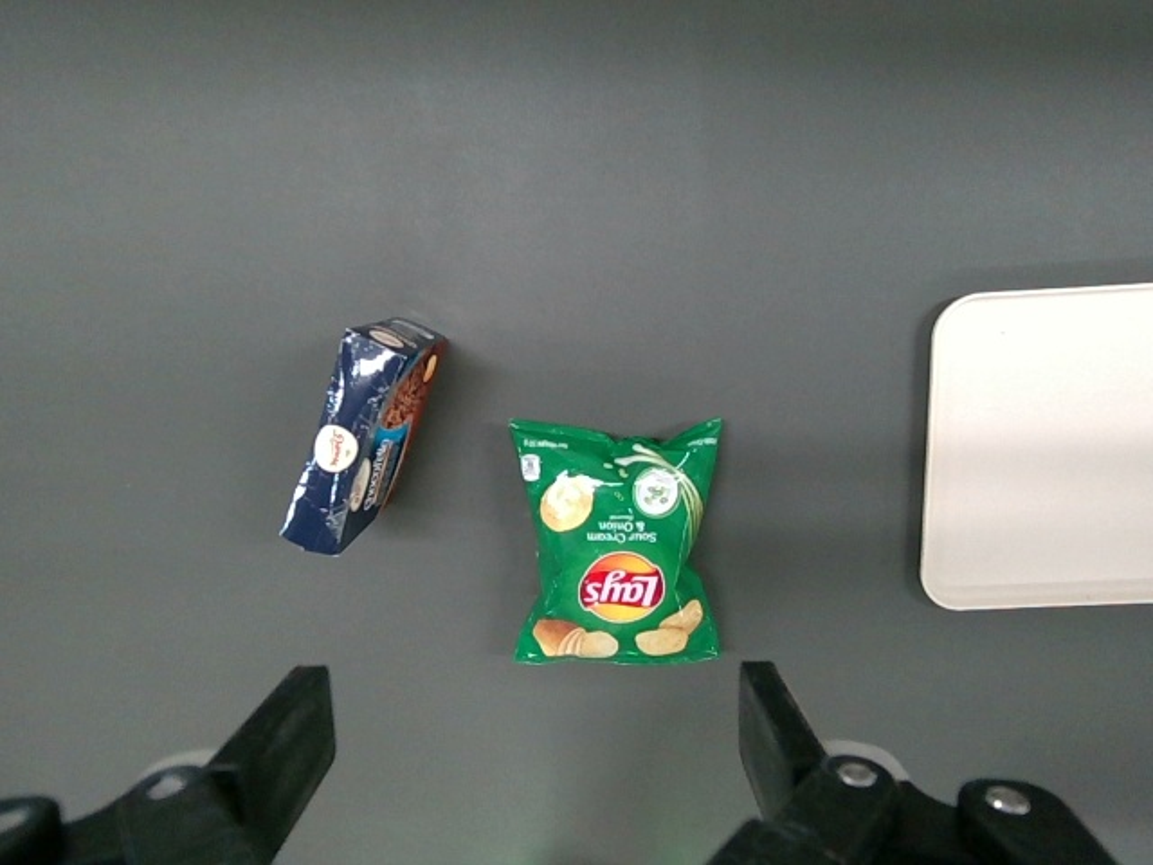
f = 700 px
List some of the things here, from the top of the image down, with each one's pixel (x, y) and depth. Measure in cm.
dark blue snack box: [382, 373]; 44.6 cm
white tray: [1038, 491]; 56.4 cm
green chip bag: [618, 521]; 51.1 cm

